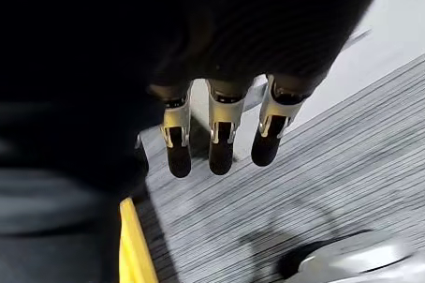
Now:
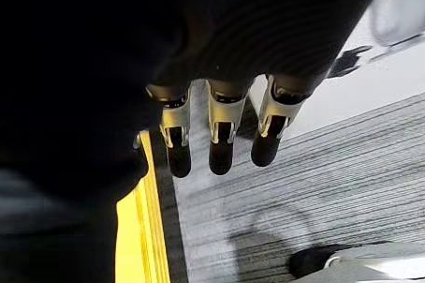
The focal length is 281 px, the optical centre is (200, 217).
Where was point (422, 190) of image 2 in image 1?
[387, 175]
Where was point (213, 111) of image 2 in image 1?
on the gripper
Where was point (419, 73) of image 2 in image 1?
[357, 69]
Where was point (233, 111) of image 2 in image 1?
on the gripper
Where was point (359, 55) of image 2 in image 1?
hidden
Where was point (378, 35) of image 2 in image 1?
hidden
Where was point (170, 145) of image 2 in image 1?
on the gripper
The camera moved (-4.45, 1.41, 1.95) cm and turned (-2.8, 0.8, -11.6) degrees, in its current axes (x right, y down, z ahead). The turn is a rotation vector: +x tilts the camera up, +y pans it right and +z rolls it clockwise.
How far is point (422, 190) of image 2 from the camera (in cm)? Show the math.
Same point in image 1: (387, 175)
Lens distortion: small
Corrected for the turn = (387, 175) rotated by (2.8, -0.8, 11.6) degrees = (388, 199)
Shift in x = 388 - 422 = -34 px
Pixels from centre = 388 - 200 = 188 px
Depth = (focal length · move right - pixels from centre · move ahead) / shift = (281 · (-4.45) - 188 · 1.95) / (-34) = (-1250.45 - 366.6) / (-34) = -1617.05 / (-34) = 47.6 cm
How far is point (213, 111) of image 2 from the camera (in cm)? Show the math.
Same point in image 1: it moves with the camera, so can't triangulate
Depth ≈ 13.1 cm
